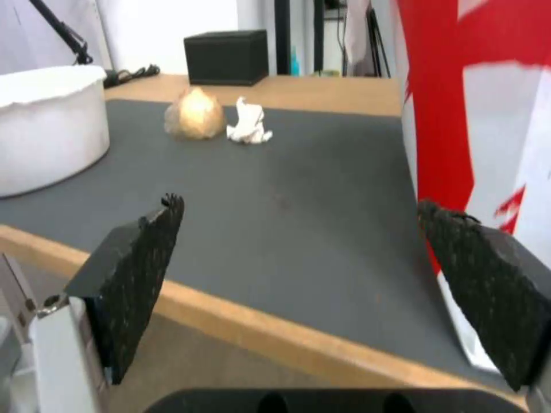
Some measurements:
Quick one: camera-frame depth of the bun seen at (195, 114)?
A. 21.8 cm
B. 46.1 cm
B

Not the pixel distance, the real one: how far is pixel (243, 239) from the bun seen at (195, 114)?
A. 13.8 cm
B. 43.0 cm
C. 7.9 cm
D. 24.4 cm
D

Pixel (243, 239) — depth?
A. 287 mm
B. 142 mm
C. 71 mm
A

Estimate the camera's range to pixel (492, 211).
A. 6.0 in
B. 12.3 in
A

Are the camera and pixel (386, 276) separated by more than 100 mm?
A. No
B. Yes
B

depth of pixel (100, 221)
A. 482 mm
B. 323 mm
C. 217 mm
B

